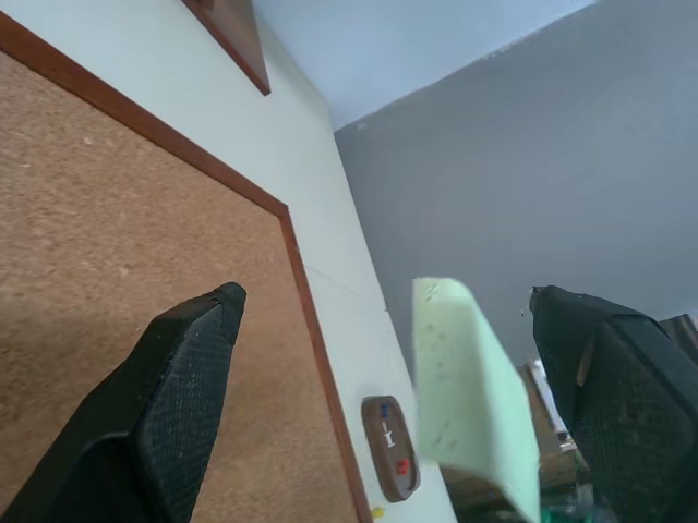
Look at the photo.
How far from the camera would you say the spot at 99,313 is (cm)? Roughly is fine. Format: JSON -> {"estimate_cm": 15}
Figure out whether the spot at 295,279 or the spot at 49,416 is nearer the camera. Format: JSON -> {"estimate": "spot at 49,416"}
For this image, determine the depth of the spot at 605,444. In cm, please. Roughly is fine. Format: JSON -> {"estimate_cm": 7}
does the spot at 357,469 sit further than 13 centimeters away from the lens
Format: JSON -> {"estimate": true}
I need to know: is the spot at 605,404 over 10 centimeters from the camera? Format: JSON -> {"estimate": false}
Tell me how far into the scene the spot at 179,470 sits, measured from the camera. In cm, please. Roughly is fine. Format: JSON -> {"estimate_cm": 7}
Next, the distance between the spot at 99,313 and the spot at 605,444. In cm, please. Roughly is fine. Format: JSON -> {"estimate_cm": 15}
